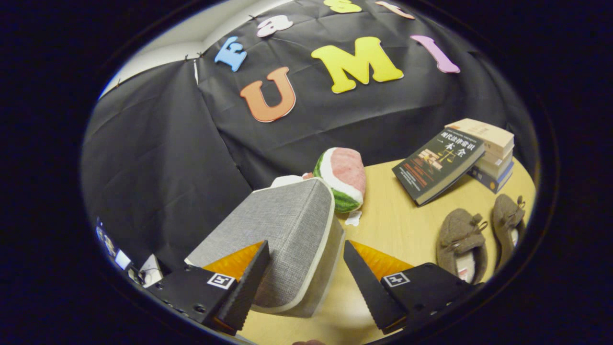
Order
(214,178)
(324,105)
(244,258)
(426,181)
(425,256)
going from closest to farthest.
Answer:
(244,258)
(425,256)
(426,181)
(324,105)
(214,178)

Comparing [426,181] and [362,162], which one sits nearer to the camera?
[426,181]

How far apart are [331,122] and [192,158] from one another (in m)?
0.834

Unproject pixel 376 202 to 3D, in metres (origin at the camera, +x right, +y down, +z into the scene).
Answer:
(0.186, 0.091, 0.406)

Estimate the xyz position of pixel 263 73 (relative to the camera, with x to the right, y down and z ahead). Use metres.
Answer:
(-0.270, -0.657, 0.652)

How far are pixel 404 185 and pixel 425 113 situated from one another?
470mm

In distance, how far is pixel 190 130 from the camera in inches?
28.10

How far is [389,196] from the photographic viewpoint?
0.406 m

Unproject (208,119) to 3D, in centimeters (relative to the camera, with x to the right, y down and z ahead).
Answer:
(-69.6, -43.4, 80.3)

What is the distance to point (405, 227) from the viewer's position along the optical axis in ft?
0.902

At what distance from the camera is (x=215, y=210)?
2.617ft

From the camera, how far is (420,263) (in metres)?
0.173

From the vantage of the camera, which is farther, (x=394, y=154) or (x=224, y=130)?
(x=224, y=130)

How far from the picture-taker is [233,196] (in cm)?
90.9

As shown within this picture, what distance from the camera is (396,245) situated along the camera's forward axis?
24.4 cm

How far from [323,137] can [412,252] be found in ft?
2.197

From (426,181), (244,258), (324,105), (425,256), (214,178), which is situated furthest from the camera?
(214,178)

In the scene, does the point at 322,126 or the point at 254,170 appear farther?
the point at 254,170

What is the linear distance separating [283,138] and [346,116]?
357 mm

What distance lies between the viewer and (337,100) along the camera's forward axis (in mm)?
633

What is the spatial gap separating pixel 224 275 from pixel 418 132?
2.665ft

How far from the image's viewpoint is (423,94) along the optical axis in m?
0.461

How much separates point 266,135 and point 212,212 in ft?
2.048
